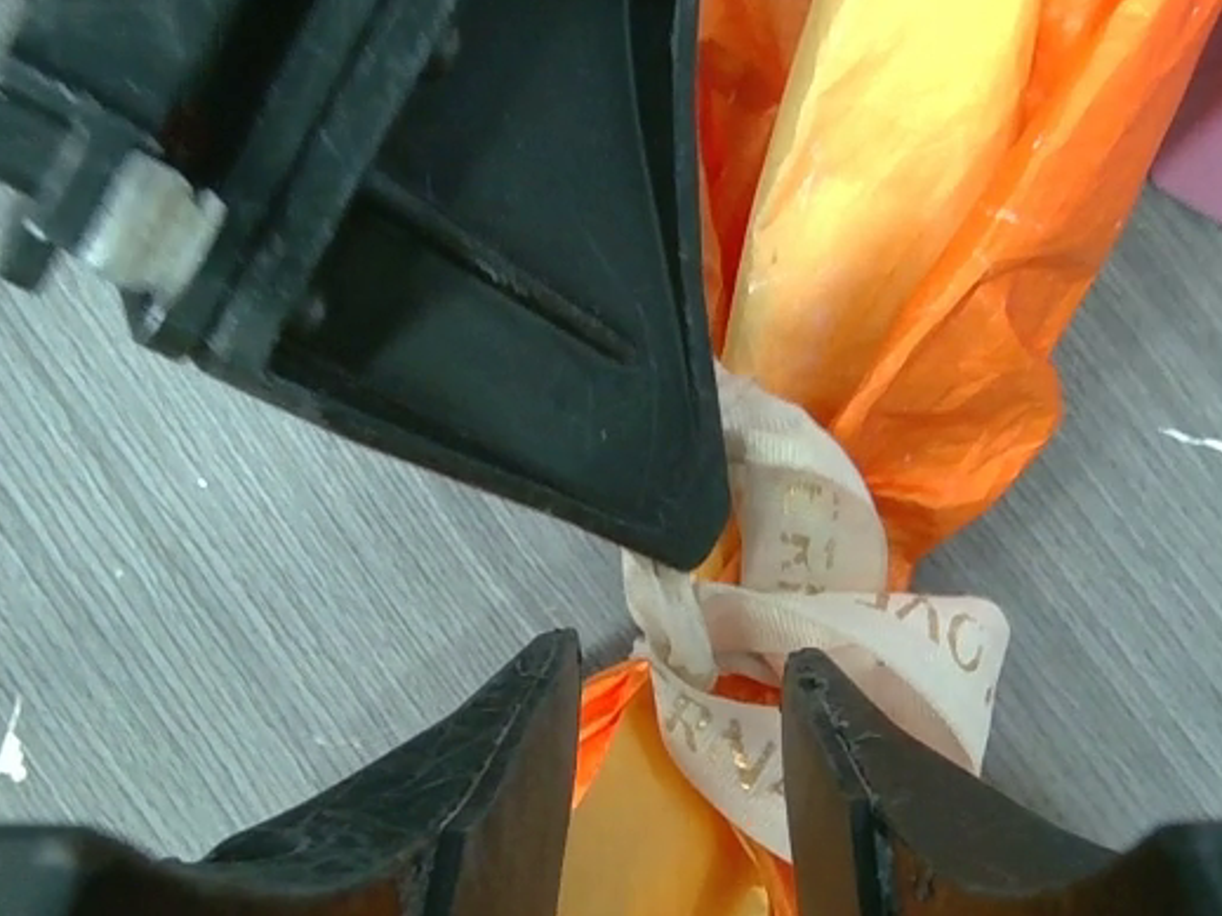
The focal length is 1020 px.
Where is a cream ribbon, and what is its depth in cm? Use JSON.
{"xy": [914, 644], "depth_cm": 15.9}
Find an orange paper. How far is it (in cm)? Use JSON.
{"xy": [935, 114], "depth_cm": 15.5}
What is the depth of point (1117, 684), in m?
0.224
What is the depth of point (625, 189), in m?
0.124
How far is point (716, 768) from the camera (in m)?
0.162
